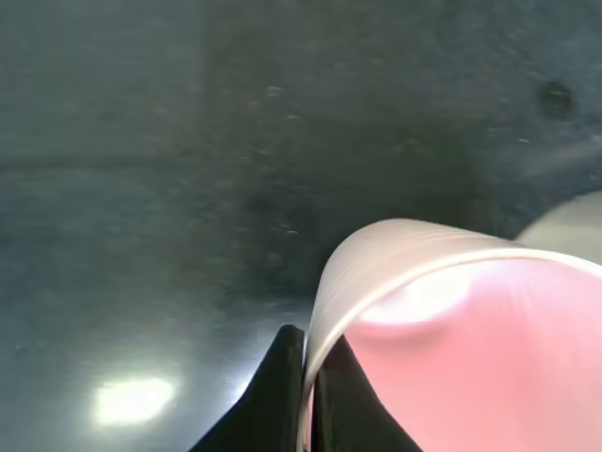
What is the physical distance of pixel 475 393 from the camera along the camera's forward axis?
134mm

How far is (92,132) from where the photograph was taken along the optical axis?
0.154 meters

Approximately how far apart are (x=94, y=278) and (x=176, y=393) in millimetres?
56

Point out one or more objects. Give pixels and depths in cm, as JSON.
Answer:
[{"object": "cup", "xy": [498, 339], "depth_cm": 13.9}]

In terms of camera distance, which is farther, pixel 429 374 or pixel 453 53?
pixel 453 53

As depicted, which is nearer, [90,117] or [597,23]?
[90,117]

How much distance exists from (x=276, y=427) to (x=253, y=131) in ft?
0.397

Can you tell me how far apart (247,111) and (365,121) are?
4.8 centimetres

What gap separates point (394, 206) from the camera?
0.168 meters

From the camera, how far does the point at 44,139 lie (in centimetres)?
15.2

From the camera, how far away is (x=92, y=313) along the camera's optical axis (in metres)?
0.156

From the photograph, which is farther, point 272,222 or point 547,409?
point 272,222

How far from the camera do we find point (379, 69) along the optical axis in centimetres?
16.7

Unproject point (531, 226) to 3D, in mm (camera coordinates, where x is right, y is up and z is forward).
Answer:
(98, 0, 176)

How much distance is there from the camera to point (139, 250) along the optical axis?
15.7cm

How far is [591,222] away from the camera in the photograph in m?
0.180

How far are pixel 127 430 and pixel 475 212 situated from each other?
167 millimetres

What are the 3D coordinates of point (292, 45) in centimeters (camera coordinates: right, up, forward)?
(-0.3, 7.2, 16.2)
